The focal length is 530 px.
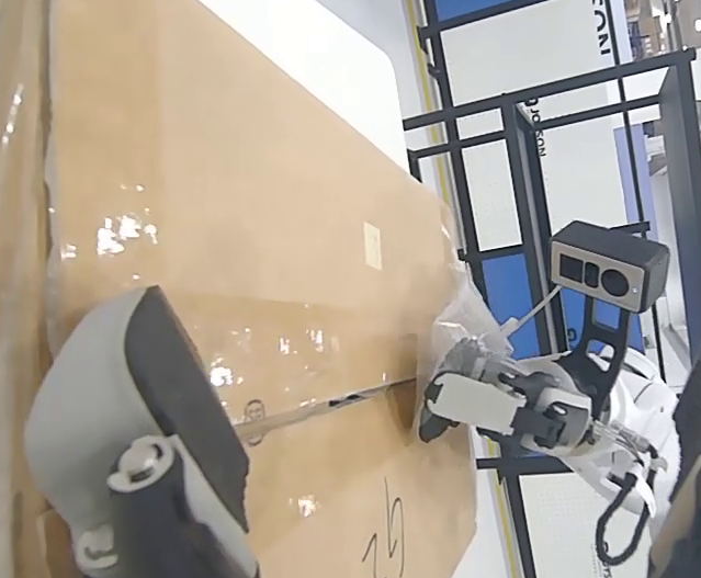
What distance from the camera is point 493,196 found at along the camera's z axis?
304.7 centimetres

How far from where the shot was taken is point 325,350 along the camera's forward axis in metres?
0.195

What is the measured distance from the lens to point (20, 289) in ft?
0.354

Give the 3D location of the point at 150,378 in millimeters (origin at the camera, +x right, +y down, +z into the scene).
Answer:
(-31, 14, 89)

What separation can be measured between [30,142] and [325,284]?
0.110 metres

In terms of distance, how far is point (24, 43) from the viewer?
0.357 feet

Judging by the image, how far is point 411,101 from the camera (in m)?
2.930

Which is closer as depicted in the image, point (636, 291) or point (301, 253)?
point (301, 253)

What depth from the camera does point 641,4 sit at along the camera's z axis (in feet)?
15.056

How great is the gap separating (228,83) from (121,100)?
0.146 ft

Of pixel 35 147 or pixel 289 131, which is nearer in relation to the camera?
pixel 35 147

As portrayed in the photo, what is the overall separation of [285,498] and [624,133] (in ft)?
10.372

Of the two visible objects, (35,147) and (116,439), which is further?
(35,147)

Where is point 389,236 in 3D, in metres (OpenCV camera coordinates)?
(0.020, -0.027, 0.272)

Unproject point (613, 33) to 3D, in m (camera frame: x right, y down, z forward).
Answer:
(1.454, -1.444, 2.742)

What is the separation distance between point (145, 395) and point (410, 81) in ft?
10.215

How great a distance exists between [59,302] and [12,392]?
0.060 ft

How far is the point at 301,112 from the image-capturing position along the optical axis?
0.665 ft

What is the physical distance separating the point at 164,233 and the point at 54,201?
0.088ft

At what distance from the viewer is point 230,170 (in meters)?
0.158

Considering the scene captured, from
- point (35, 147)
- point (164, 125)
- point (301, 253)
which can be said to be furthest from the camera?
point (301, 253)

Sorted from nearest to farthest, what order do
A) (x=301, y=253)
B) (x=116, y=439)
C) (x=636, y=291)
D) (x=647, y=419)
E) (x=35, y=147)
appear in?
(x=116, y=439) < (x=35, y=147) < (x=301, y=253) < (x=636, y=291) < (x=647, y=419)

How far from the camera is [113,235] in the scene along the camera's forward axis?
0.118m
